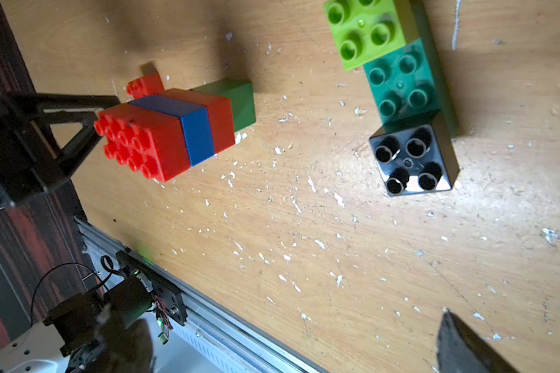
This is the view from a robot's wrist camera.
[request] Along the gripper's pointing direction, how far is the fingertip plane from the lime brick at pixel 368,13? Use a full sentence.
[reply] The gripper's remaining advance to be level with the lime brick at pixel 368,13 is 8.5 cm.
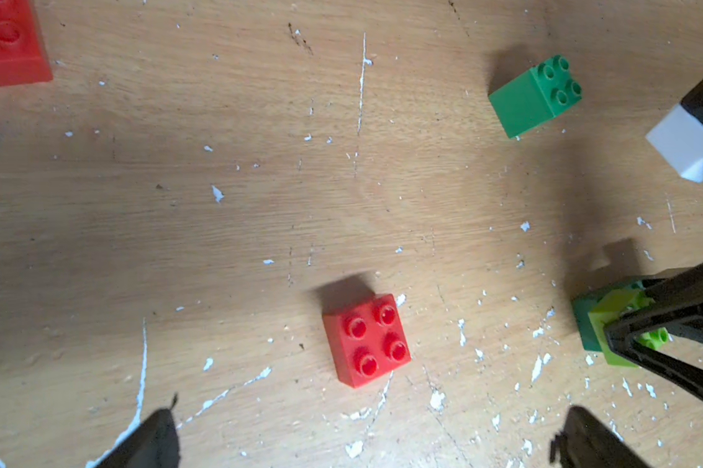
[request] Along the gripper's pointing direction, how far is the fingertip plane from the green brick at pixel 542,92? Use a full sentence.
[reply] The gripper's remaining advance to be level with the green brick at pixel 542,92 is 18.9 cm.
